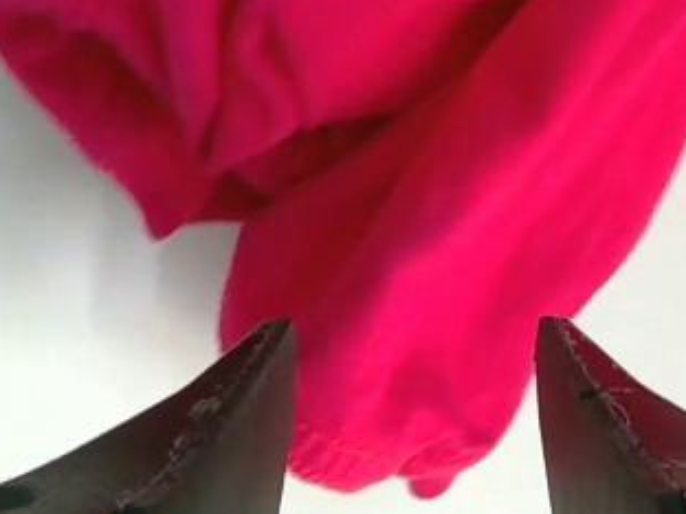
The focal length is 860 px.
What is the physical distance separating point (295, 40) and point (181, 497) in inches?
3.00

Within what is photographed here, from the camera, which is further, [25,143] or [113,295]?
[113,295]

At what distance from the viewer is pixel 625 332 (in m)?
0.30

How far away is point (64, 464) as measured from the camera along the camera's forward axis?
89 millimetres

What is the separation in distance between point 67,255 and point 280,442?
0.07 metres

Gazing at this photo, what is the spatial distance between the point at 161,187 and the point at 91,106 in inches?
0.80

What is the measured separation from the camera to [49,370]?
18.3 cm

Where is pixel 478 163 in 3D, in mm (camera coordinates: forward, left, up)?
(157, -25, 17)

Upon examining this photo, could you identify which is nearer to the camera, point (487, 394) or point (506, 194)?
point (506, 194)

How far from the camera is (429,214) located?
0.518 feet

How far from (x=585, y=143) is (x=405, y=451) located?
76 mm

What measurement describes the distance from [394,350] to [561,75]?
6.2 cm

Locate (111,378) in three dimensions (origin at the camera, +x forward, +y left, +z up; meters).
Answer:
(0.192, 0.050, -0.026)

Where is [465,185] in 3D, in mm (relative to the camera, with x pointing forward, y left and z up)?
(158, -23, 13)

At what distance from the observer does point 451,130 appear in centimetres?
15.8

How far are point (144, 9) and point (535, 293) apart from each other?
0.375 feet

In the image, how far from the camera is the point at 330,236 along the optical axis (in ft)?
0.54

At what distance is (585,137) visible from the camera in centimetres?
17.7

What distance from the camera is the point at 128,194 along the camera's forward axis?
155mm

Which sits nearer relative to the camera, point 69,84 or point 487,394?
point 69,84

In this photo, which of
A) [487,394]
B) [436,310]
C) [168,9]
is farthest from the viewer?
[487,394]

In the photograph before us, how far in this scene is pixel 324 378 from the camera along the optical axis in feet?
0.52

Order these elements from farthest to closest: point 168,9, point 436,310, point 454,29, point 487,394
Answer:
point 487,394 → point 436,310 → point 454,29 → point 168,9
